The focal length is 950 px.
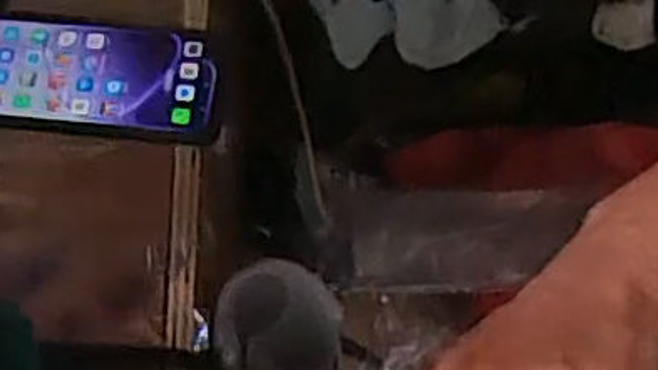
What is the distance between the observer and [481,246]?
3.282 feet

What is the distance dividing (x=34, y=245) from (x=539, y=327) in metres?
0.320

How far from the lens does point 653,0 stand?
98.5cm

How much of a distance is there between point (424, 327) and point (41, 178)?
1.902 feet

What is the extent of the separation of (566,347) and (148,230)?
306 millimetres

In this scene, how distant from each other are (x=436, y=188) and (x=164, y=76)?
1.776 feet

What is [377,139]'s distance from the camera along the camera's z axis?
1.162 metres

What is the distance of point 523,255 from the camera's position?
39.37 inches

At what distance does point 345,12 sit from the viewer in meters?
0.955

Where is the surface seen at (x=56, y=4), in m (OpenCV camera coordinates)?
(-0.188, -0.124, 0.648)

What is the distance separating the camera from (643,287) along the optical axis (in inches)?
13.34

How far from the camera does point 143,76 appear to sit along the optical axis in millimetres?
605

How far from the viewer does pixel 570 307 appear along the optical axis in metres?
0.339

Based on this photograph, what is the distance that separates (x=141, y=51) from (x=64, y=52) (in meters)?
0.052

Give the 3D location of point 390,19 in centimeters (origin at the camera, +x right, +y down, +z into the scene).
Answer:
(5.8, -16.1, 96.1)

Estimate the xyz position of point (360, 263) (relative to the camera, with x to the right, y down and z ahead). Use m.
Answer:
(0.032, 0.082, 0.992)

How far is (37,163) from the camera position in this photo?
0.582 m
